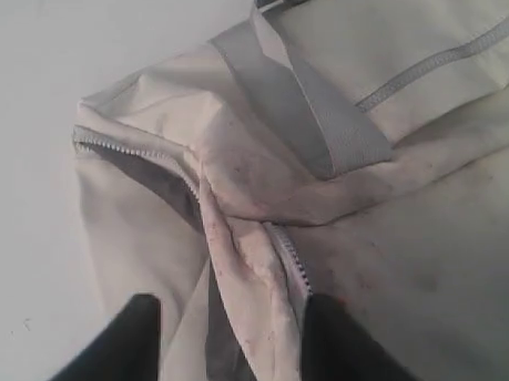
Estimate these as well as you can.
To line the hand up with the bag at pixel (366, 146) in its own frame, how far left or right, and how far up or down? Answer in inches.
3.2 to the right, 0.8 down
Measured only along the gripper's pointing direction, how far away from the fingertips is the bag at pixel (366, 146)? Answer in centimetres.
20.8
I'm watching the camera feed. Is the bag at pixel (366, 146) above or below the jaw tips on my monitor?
above
